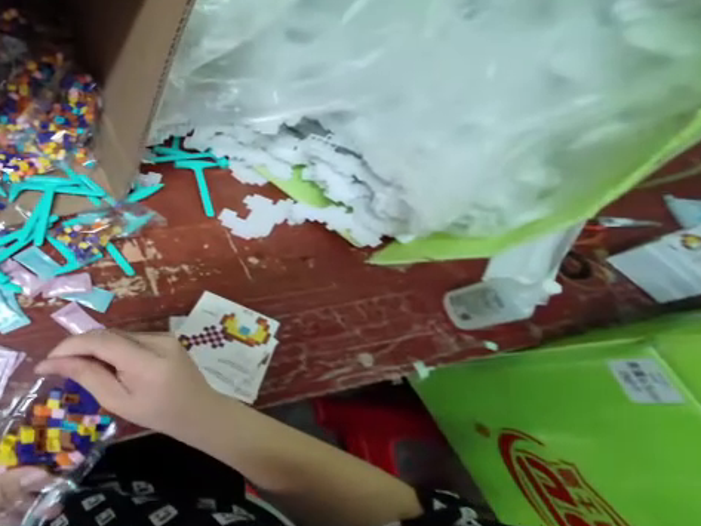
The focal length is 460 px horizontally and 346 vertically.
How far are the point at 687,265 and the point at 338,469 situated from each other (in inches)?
24.31

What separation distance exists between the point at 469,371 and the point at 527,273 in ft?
0.59

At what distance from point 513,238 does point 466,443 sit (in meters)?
0.43

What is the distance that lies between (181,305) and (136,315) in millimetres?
53

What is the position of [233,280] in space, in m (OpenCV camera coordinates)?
(-0.125, 0.029, 0.541)

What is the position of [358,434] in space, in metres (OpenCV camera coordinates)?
(0.003, 0.502, 1.172)

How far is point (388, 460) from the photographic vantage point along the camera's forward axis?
1089mm

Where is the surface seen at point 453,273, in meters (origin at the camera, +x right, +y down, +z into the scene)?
(0.112, 0.016, 0.714)

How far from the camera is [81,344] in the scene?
233 mm

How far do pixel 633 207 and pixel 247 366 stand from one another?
0.73 metres

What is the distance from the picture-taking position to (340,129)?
1.996ft

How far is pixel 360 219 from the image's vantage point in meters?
0.64

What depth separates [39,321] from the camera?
390 millimetres

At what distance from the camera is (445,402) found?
2.603 feet

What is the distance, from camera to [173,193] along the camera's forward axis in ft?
1.81

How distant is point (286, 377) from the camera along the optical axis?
518 millimetres

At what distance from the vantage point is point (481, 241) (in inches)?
22.38

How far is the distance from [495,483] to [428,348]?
29.6 centimetres
